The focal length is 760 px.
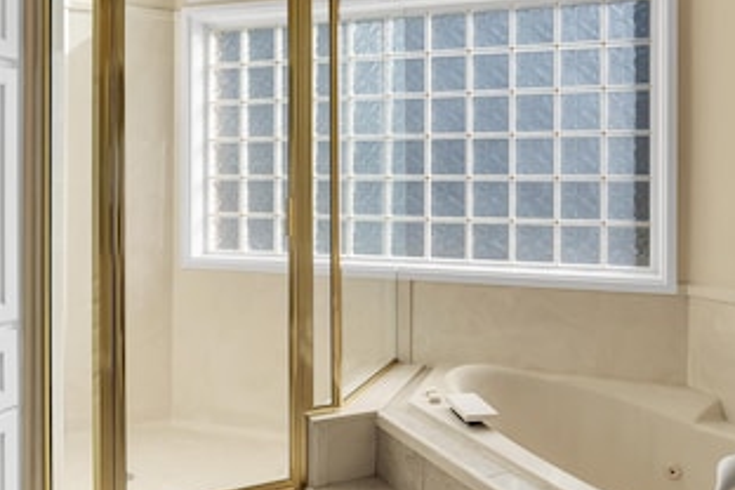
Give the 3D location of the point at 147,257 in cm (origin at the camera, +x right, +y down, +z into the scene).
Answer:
(-63, 3, 217)

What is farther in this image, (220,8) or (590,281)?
(590,281)

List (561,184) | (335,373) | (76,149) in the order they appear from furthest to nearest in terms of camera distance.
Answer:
1. (561,184)
2. (335,373)
3. (76,149)

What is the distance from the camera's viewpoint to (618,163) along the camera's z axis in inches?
115

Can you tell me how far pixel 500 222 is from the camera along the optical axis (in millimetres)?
3103

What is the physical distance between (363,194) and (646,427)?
135cm

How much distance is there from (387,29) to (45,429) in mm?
1950

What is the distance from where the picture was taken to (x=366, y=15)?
9.50ft

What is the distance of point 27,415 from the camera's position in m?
2.16

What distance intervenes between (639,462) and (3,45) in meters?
2.32

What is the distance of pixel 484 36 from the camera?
3050 mm

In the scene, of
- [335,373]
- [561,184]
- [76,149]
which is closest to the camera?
[76,149]

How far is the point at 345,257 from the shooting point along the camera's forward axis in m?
2.69

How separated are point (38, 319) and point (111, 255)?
0.91 ft

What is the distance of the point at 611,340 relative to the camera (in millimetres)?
2869

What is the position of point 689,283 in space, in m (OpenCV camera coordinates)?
(1.14, 0.13, 2.75)

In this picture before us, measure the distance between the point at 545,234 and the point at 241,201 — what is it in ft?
4.29

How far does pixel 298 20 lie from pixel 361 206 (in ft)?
3.20

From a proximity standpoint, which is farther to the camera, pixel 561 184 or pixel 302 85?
pixel 561 184

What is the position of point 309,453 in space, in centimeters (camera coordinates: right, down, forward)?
(-18, 65, 245)

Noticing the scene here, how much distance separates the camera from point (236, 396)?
2.40 meters

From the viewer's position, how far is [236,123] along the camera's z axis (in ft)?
7.56
